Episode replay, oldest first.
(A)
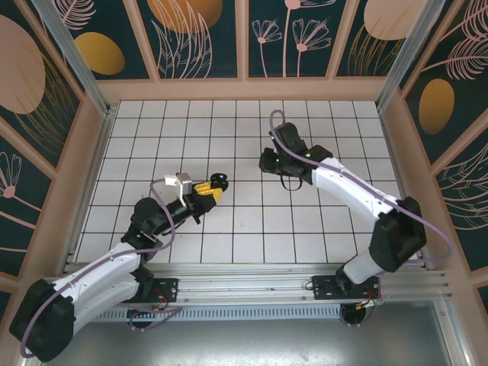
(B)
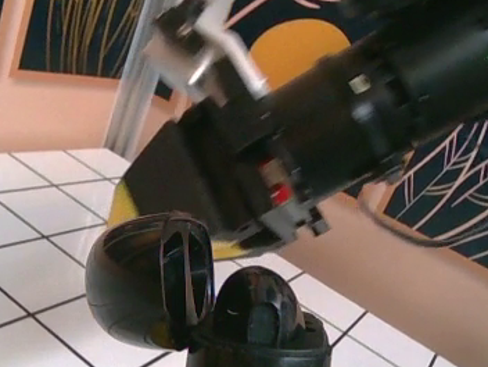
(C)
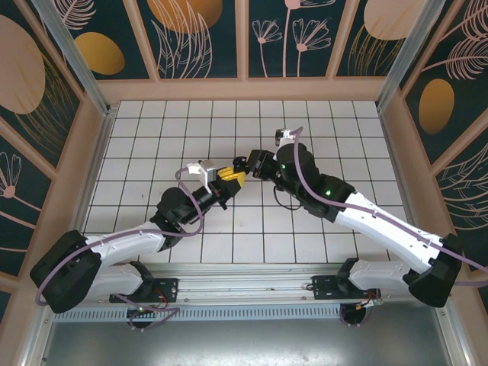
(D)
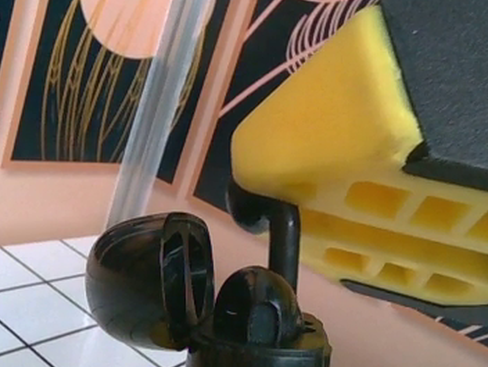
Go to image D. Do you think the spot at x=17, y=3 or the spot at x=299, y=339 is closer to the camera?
spot at x=299, y=339
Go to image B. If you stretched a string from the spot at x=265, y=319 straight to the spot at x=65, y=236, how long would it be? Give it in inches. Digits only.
22
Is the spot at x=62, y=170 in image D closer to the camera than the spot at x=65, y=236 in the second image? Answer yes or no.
No.
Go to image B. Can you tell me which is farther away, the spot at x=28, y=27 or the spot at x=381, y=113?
spot at x=28, y=27
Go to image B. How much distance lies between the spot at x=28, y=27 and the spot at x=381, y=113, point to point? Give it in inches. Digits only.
24
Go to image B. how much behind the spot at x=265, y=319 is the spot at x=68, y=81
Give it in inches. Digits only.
29
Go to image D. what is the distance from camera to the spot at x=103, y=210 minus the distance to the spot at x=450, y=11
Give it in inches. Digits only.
31
